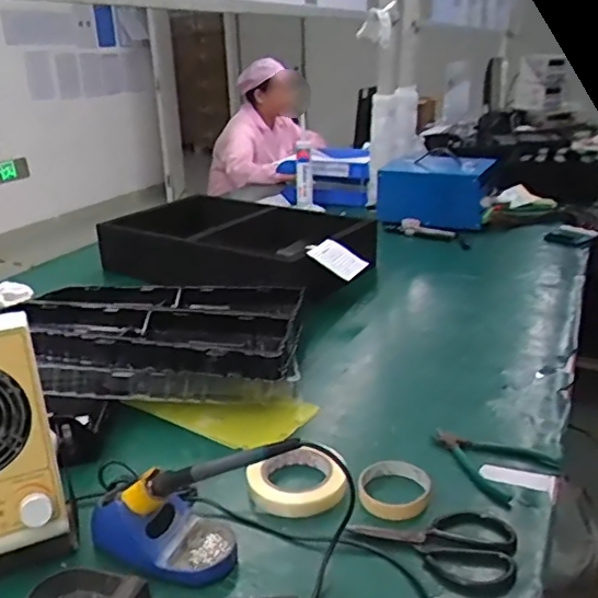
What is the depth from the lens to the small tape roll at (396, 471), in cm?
72.7
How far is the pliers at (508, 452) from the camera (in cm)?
79.6
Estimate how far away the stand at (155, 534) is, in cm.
64.4
